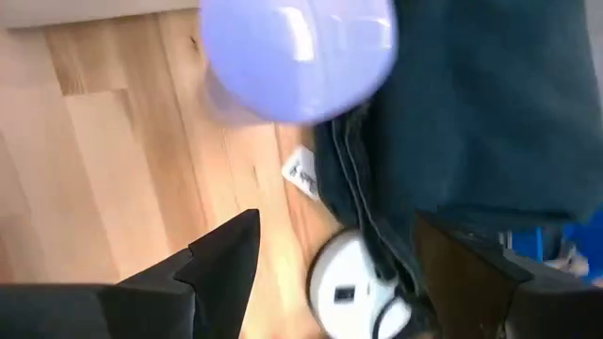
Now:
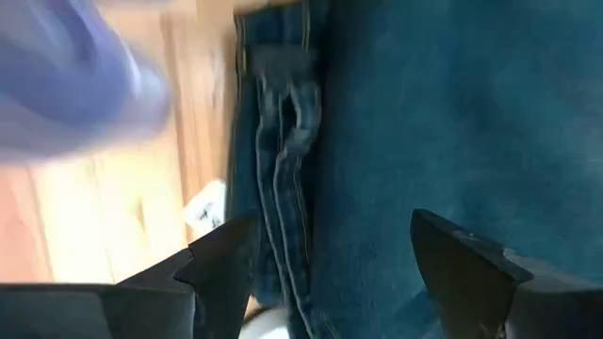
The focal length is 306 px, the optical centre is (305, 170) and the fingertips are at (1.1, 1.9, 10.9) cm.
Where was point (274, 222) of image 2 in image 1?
[348, 165]
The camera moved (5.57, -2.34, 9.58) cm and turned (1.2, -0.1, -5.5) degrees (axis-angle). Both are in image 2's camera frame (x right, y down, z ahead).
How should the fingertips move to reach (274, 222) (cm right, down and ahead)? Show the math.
Same point in image 1: (348, 165)
Lens distortion: small
With the camera's turn undone = (348, 165) rotated by (-1.2, 0.1, 5.5) degrees = (349, 176)
Parallax in x = 349 - 274 = 75 px
Pixels from centre = 349 - 305 = 44 px
Depth = (focal length × move right - pixels from centre × move ahead) / parallax = (306 × 5.57 - 44 × 9.58) / 75 = (1704.42 - 421.52) / 75 = 1282.9 / 75 = 17.1 cm
Right of the camera = (x - centre x) × depth / focal length = (274 - 305) × 17.1 / 306 = -1.7 cm
Down from the camera = (y - centre y) × depth / focal length = (222 - 170) × 17.1 / 306 = 2.9 cm
From the fingertips = (right, down, depth) - fingertips = (-1.7, 2.9, 17.1) - (1.1, 1.9, 10.9) = (-2.8, 1.0, 6.2) cm
Between the fingers? no
